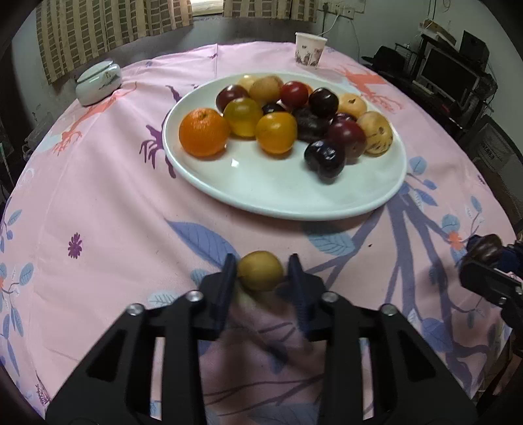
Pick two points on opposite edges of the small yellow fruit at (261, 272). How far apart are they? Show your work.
Real span ≈ 2.4 cm
Endpoints: (261, 250), (261, 292)
Span in pixels = 292 - 250 = 42 px
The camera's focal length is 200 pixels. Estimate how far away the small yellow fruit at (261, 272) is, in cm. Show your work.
Depth = focal length * real span / span in pixels = 200 * 2.4 / 42 = 11.4 cm
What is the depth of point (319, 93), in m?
0.18
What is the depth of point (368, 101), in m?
0.28
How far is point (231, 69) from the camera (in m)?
0.35
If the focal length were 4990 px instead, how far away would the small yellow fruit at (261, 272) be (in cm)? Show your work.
Depth = focal length * real span / span in pixels = 4990 * 2.4 / 42 = 285.1 cm
